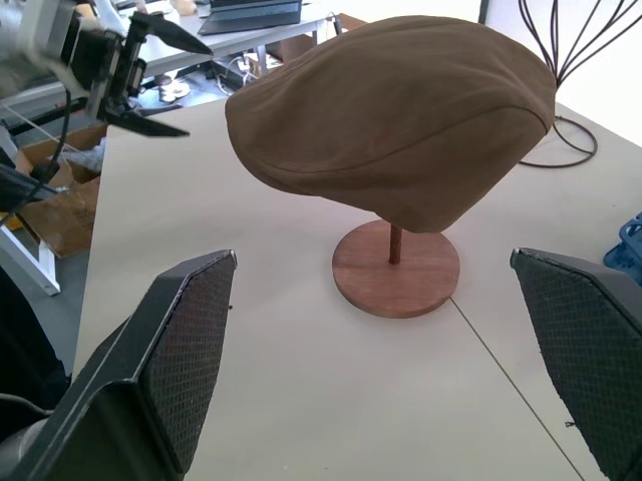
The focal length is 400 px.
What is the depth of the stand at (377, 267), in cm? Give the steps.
Actual size ≈ 14.0 cm
Edges: (333, 257), (455, 286)
Size in pixels = √((455 − 333)² + (286 − 257)²) = 125 px
Distance from the camera = focal length × actual size ÷ size in pixels = 400 × 14.0 ÷ 125 = 44.8 cm
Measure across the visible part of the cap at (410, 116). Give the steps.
Actual size ≈ 20.4 cm
Edges: (271, 73), (527, 153)
Size in pixels = √((527 − 271)² + (153 − 73)²) = 268 px
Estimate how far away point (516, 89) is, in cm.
24.9
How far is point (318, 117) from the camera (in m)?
0.289
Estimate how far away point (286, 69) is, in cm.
31.8
